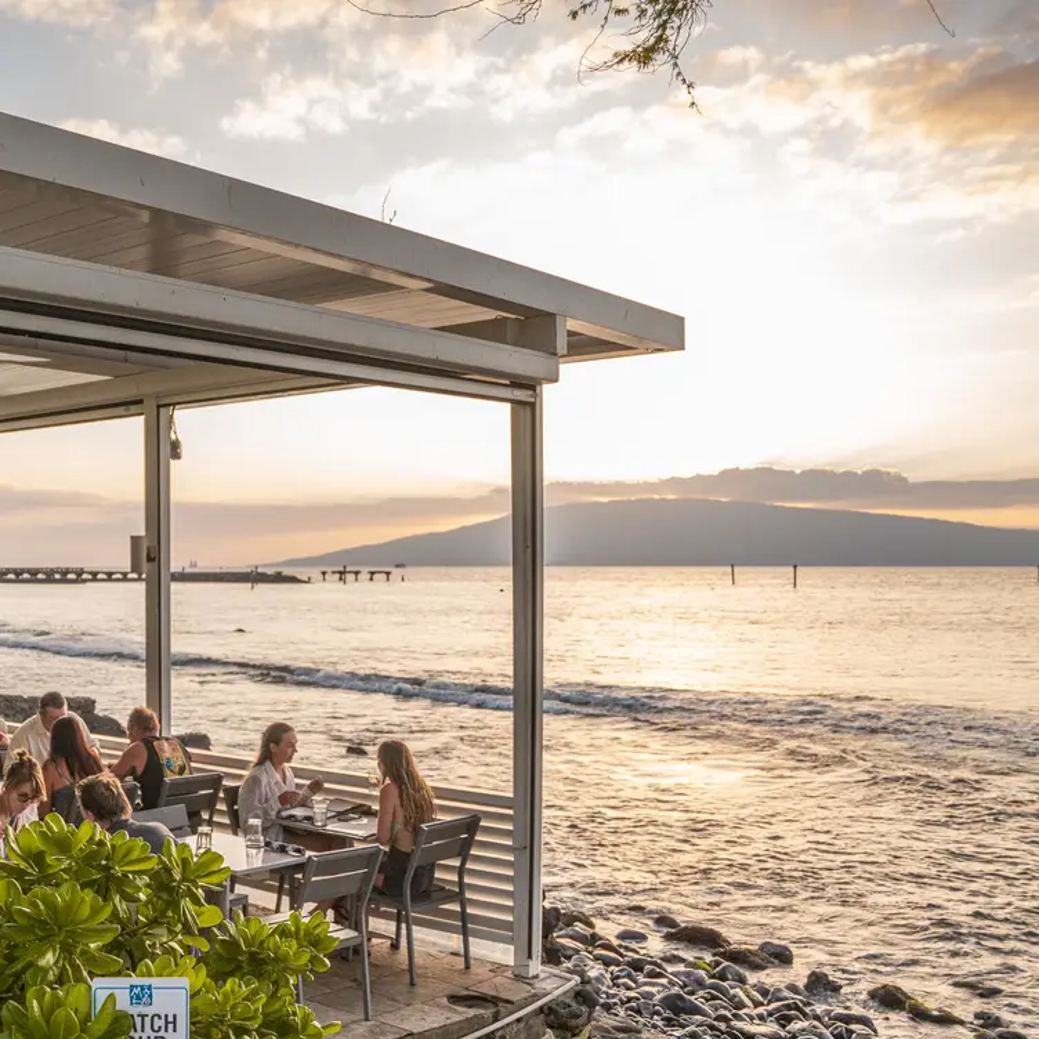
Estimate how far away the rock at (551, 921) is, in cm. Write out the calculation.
Endpoints: (549, 905), (548, 939)
Physical size ≈ 29.6 cm
Size in the image = √((549 − 548)² + (939 − 905)²) = 34 px
Focal length ≈ 1270 px
Distance = focal length × physical size ÷ size in the image = 1270 × 29.6 ÷ 34 = 1105.6 cm
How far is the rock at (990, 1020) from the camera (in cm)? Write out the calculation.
Endpoints: (972, 1017), (1009, 1024)
Physical size ≈ 31.6 cm
Size in the image = √((1009 − 972)² + (1024 − 1017)²) = 38 px
Distance = focal length × physical size ÷ size in the image = 1270 × 31.6 ÷ 38 = 1056.1 cm
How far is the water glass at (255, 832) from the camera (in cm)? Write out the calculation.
Endpoints: (254, 817), (254, 850)
Physical size ≈ 16.1 cm
Size in the image = 850 − 817 = 33 px
Distance = focal length × physical size ÷ size in the image = 1270 × 16.1 ÷ 33 = 619.6 cm
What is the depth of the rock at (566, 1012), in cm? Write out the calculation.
Endpoints: (551, 1030), (584, 998)
Physical size ≈ 23.9 cm
Size in the image = √((584 − 551)² + (1030 − 998)²) = 46 px
Distance = focal length × physical size ÷ size in the image = 1270 × 23.9 ÷ 46 = 659.8 cm
